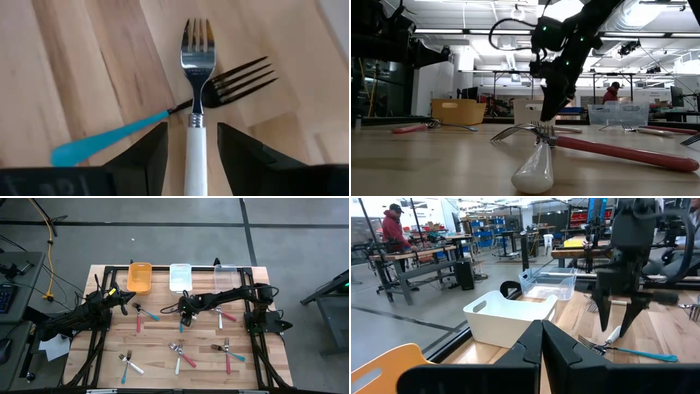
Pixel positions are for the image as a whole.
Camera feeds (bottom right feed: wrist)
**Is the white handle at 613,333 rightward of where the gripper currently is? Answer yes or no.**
yes

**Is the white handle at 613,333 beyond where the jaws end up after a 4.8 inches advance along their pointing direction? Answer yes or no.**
yes

